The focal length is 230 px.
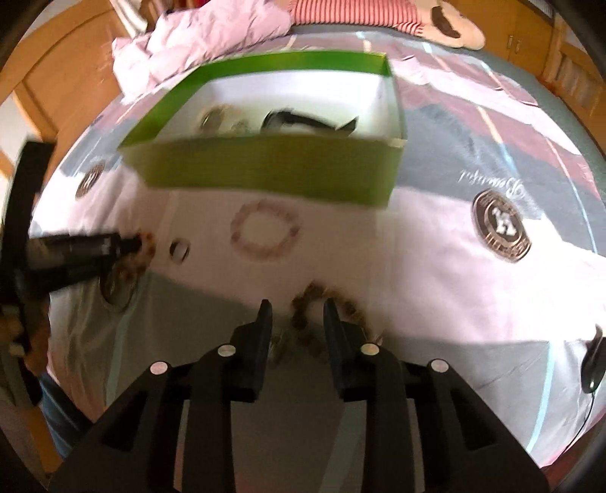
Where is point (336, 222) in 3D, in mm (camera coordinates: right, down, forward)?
(29, -20, 187)

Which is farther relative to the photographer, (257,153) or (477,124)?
(477,124)

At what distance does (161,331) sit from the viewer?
0.16 m

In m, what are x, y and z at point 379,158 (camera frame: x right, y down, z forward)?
(0.052, -0.058, 0.140)

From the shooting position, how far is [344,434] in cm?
11.6

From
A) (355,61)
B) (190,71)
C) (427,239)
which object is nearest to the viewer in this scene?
(427,239)

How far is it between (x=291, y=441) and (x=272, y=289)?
4.49 inches

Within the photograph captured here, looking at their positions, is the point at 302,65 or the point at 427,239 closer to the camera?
the point at 427,239

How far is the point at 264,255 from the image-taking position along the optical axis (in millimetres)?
181

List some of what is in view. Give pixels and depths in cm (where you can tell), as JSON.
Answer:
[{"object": "small ring", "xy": [178, 250]}, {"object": "pink bead bracelet", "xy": [264, 233]}, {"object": "green box", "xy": [273, 170], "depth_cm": 17.7}, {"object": "dark brown bead bracelet", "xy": [303, 299]}, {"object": "plush toy", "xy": [447, 27]}, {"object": "pink quilt", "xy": [204, 41]}]

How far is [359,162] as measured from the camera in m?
0.15

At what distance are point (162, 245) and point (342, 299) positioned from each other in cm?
17.1

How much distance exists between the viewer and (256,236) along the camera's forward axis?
7.46 inches

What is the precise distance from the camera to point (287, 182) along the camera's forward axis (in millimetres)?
187

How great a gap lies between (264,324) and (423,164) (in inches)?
8.50

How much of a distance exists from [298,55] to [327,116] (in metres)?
0.10

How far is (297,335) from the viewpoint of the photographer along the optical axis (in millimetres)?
152

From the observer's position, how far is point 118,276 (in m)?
0.19
